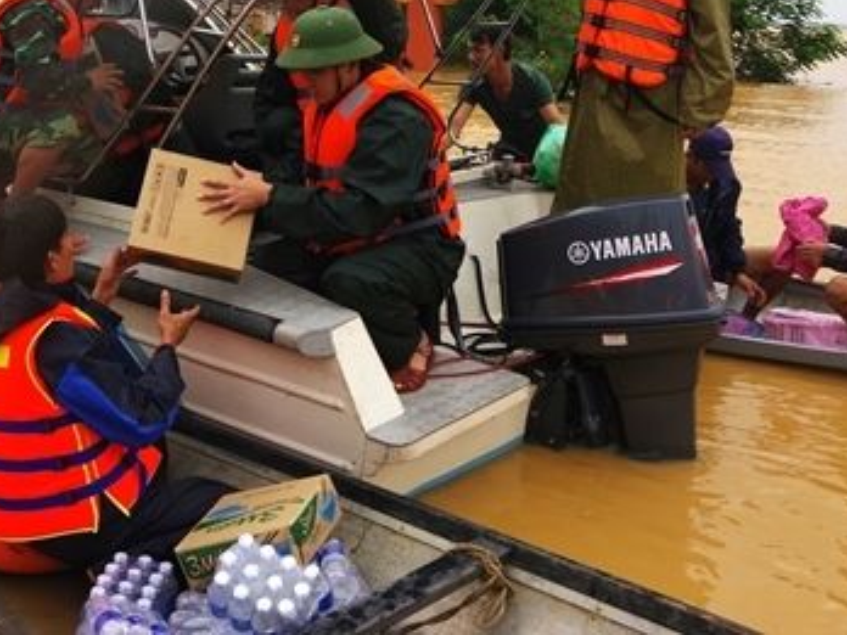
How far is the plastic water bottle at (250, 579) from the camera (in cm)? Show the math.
Edge pixels: (253, 563), (253, 598)
Physical span ≈ 8.0 cm
Span in pixels = 598 - 563 = 35 px
Focal length ≈ 1120 px
Distance = focal length × physical span / span in pixels = 1120 × 8.0 / 35 = 256.0 cm
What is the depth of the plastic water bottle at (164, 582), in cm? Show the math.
Edge pixels: (164, 561), (164, 599)
Physical span ≈ 9.4 cm
Span in pixels = 599 - 561 = 38 px
Distance = focal length × physical span / span in pixels = 1120 × 9.4 / 38 = 277.1 cm
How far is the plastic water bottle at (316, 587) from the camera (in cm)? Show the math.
Edge pixels: (313, 562), (321, 614)
Physical span ≈ 12.1 cm
Span in pixels = √((321 - 313)² + (614 - 562)²) = 53 px
Distance = focal length × physical span / span in pixels = 1120 × 12.1 / 53 = 255.7 cm
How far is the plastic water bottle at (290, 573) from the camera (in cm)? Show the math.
Edge pixels: (289, 555), (290, 588)
Physical span ≈ 7.6 cm
Span in pixels = √((290 - 289)² + (588 - 555)²) = 33 px
Distance = focal length × physical span / span in pixels = 1120 × 7.6 / 33 = 257.9 cm
